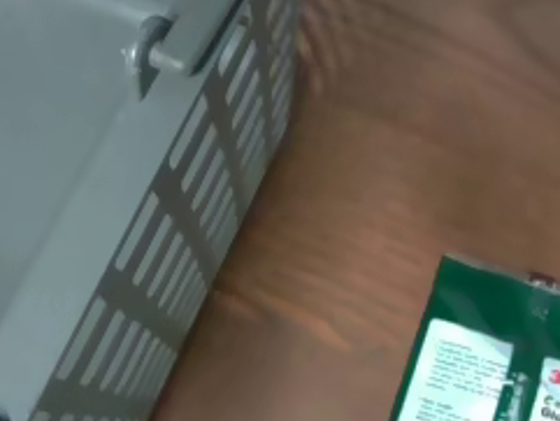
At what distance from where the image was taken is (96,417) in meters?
0.29

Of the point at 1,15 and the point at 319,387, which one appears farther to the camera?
the point at 1,15

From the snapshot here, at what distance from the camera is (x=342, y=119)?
48.4 cm

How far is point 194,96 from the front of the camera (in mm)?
205

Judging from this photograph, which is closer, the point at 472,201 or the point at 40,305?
the point at 40,305

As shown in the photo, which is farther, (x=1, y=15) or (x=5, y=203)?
(x=1, y=15)

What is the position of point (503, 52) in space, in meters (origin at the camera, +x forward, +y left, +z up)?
(0.490, -0.148, 0.105)

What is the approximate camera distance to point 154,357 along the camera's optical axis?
34.9cm

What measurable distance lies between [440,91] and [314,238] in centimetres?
12.7

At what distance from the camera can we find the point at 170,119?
0.20 metres

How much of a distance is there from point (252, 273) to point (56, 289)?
0.27 metres

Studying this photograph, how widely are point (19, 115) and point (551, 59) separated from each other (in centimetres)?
33.1

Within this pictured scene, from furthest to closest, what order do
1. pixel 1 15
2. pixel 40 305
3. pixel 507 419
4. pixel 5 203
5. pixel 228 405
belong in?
1. pixel 1 15
2. pixel 5 203
3. pixel 228 405
4. pixel 507 419
5. pixel 40 305

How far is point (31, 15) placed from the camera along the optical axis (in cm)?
49.9

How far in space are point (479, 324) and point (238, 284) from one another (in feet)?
0.47

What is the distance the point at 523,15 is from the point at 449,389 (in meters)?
0.26

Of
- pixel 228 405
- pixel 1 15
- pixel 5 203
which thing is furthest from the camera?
pixel 1 15

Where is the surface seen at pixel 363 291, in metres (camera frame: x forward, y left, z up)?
(0.447, -0.051, -0.048)

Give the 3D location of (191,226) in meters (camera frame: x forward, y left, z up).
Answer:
(0.310, 0.033, -0.007)

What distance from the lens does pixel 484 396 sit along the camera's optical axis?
412 mm

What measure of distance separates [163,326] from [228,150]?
0.08m

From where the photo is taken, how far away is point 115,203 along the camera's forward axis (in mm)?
195

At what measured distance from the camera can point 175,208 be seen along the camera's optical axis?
10.78 inches
